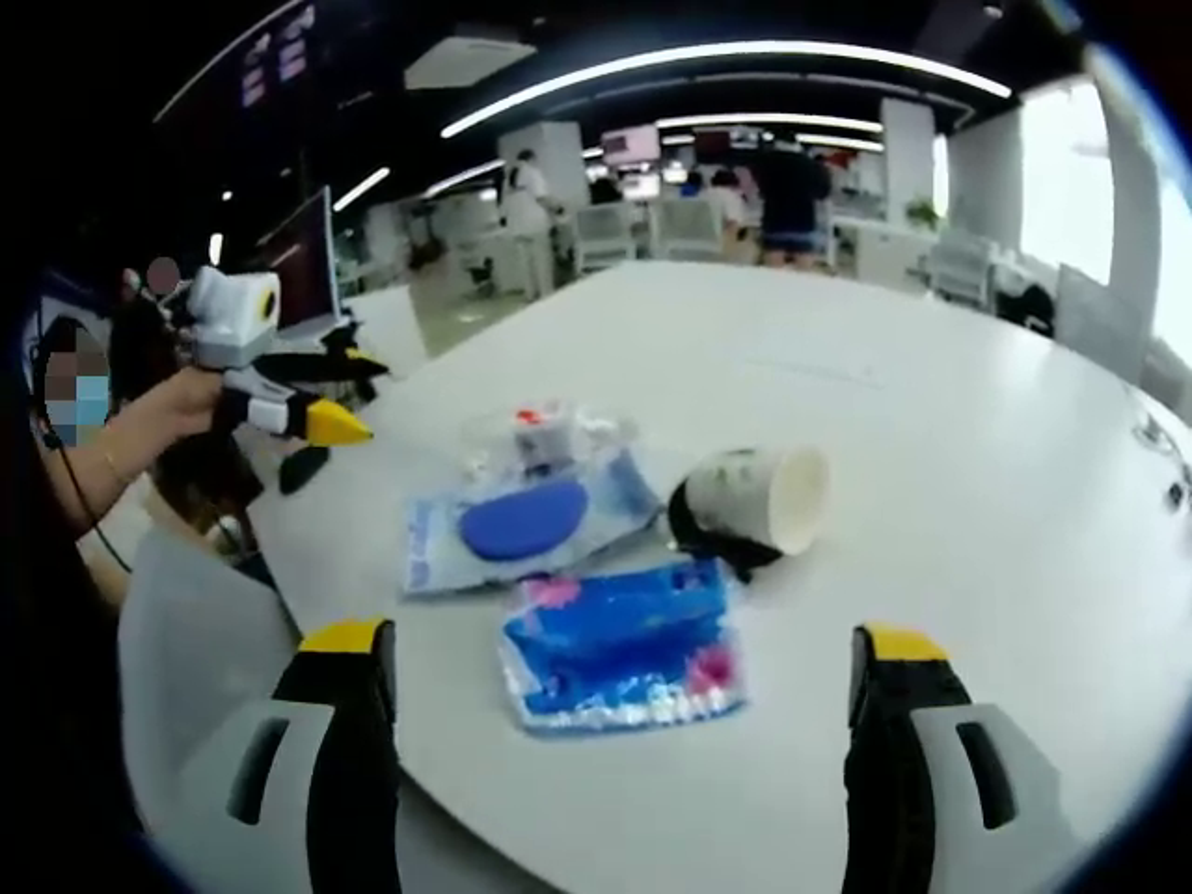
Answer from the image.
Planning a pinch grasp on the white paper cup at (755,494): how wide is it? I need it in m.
0.054 metres
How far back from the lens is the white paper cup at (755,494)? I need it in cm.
21.9 centimetres
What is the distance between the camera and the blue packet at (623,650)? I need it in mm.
204 millimetres
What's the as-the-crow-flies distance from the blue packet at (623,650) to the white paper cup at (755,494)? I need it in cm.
11.7 centimetres
